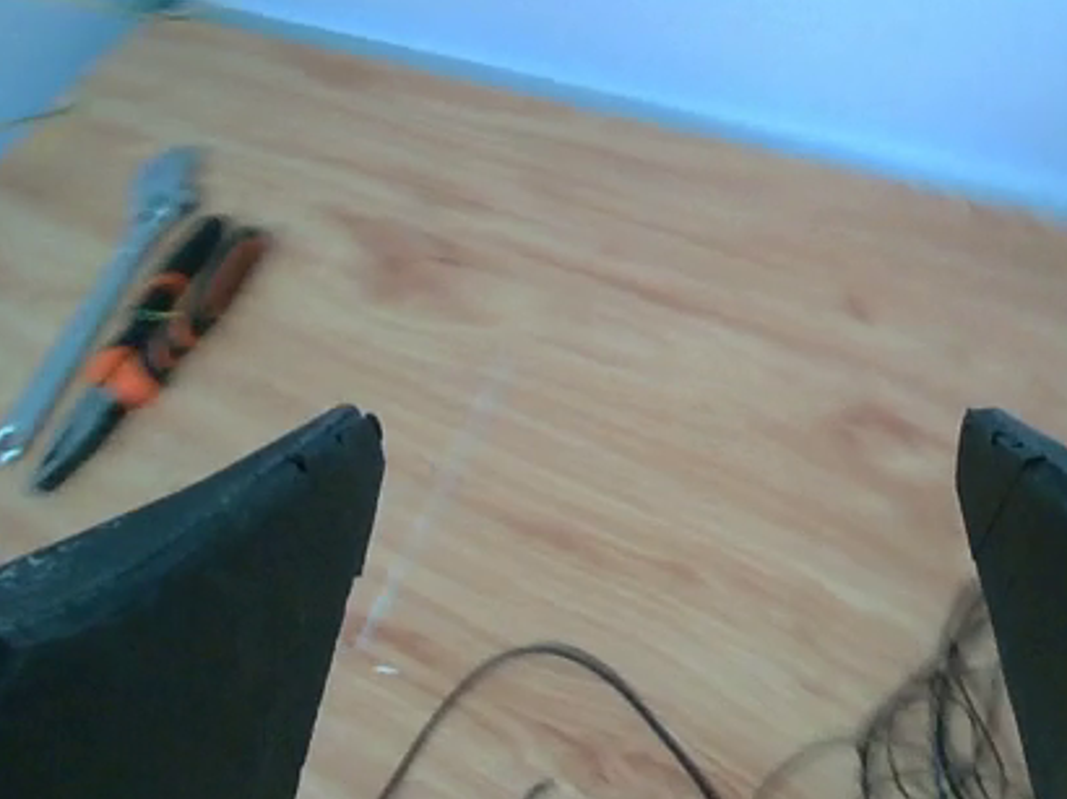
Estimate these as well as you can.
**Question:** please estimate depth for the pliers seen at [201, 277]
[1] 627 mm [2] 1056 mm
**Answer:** 1

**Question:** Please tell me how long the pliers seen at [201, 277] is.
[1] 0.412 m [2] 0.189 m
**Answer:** 2

